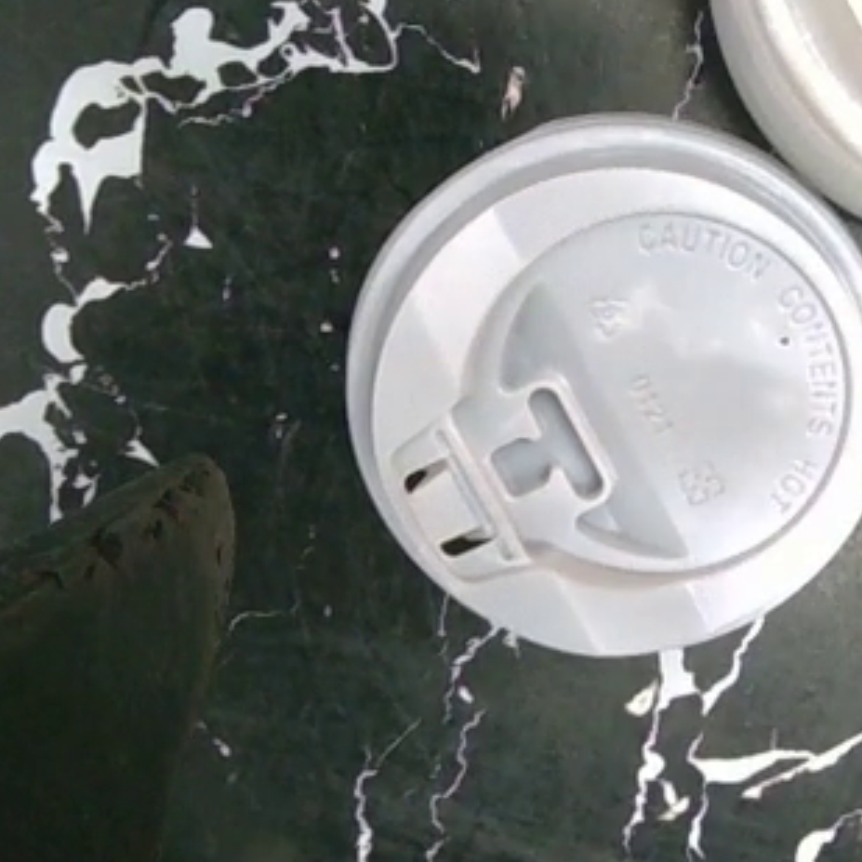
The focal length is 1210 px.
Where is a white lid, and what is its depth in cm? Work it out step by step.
Position in the image: (623, 324)
Endpoints: (390, 530), (852, 242)
Size in pixels = √((852 - 390)² + (530 - 242)²) = 544 px
Actual size ≈ 8.5 cm
Distance = focal length · actual size / size in pixels = 1210 · 8.5 / 544 = 18.9 cm
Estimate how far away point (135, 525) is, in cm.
12.3
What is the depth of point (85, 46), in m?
0.189
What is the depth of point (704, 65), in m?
0.191
